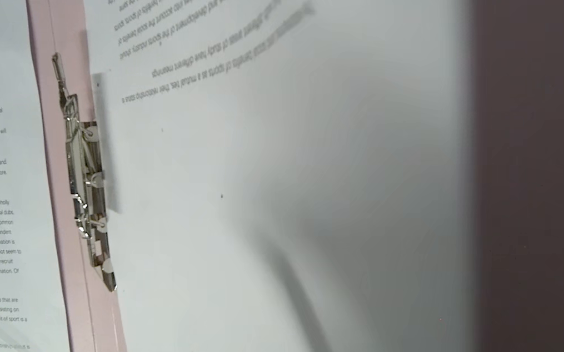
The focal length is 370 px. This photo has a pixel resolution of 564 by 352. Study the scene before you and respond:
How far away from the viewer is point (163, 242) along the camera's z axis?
0.174 metres

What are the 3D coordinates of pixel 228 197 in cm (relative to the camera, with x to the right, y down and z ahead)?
(-2.1, 0.8, 14.0)

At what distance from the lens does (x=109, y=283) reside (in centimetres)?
21.6

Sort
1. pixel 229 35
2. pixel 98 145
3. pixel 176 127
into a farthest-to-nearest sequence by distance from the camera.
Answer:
pixel 98 145 > pixel 176 127 > pixel 229 35

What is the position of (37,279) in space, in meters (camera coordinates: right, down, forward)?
(-0.173, 0.069, 0.248)

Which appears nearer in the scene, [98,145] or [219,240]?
[219,240]

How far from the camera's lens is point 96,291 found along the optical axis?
0.741ft

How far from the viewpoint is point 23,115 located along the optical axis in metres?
0.236

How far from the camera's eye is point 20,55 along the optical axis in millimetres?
232

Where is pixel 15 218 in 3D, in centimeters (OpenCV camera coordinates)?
(-18.8, 2.8, 24.5)

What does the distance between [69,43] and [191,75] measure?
0.118 metres

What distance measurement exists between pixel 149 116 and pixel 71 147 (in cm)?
8.9

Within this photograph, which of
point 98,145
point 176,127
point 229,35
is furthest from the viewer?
point 98,145

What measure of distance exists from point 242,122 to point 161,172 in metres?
0.058

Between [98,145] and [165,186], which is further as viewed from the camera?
[98,145]

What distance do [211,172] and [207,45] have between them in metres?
0.045

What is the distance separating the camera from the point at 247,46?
0.401ft

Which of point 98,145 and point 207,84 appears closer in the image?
point 207,84

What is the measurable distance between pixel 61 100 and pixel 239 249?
16.3 cm

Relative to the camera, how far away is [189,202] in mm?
156

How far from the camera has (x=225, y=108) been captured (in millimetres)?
134

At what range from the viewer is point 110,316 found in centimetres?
22.1

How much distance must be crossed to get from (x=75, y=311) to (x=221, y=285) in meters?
0.159
